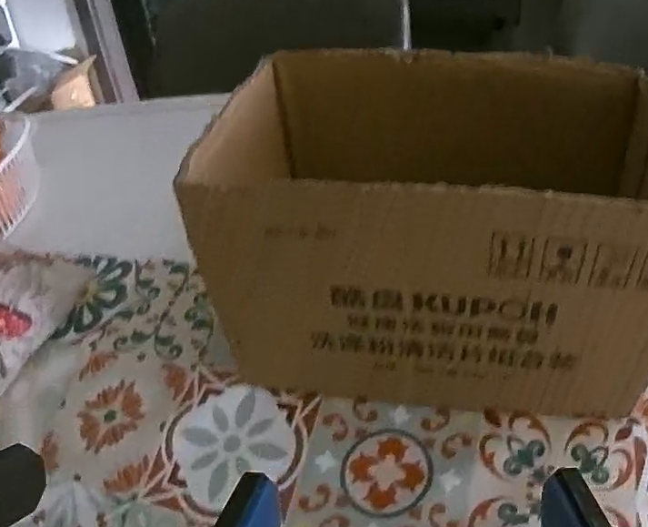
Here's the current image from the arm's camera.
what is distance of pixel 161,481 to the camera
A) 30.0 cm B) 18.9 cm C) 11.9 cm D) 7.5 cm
A
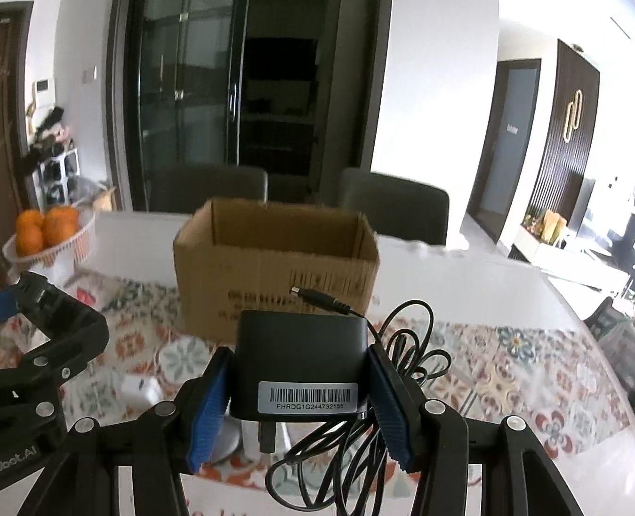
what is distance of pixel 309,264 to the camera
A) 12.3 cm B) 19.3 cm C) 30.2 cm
C
